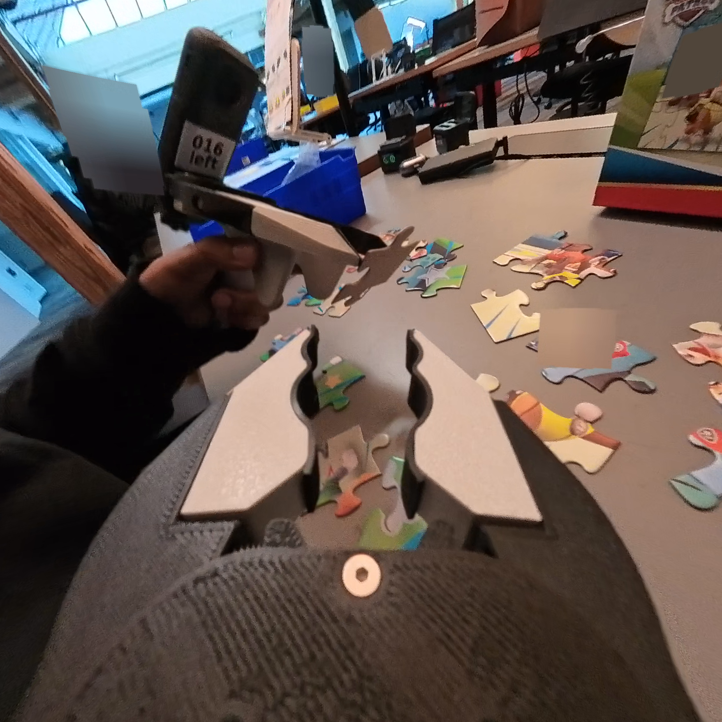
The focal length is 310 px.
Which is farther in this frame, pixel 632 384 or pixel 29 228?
pixel 29 228

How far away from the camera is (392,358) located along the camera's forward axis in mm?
273

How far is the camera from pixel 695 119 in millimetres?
239

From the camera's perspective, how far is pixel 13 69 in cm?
394.2

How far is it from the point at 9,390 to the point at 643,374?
48.5 centimetres

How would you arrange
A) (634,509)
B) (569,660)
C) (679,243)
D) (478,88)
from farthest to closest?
(478,88) > (679,243) > (634,509) > (569,660)

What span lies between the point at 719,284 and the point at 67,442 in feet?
1.677

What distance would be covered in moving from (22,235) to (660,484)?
6.729 ft

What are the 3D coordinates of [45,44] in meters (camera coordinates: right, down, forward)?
(-4.359, -4.379, 4.348)

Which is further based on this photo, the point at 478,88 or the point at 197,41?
the point at 478,88

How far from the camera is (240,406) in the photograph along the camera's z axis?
89 millimetres

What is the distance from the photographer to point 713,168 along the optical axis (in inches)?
9.46

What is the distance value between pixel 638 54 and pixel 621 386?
0.923 ft

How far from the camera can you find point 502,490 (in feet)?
0.220

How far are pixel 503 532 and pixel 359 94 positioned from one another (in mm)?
3302

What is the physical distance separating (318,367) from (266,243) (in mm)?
136

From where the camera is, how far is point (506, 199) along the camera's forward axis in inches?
16.48

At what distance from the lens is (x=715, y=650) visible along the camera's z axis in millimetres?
110

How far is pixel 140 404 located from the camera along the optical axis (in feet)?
0.914

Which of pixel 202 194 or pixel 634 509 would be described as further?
pixel 202 194

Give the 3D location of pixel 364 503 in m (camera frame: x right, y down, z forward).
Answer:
(0.002, 0.087, 0.192)

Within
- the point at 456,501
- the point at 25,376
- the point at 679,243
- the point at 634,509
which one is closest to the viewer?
the point at 456,501

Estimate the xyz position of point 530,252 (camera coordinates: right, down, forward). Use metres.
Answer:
(0.172, -0.110, 0.317)
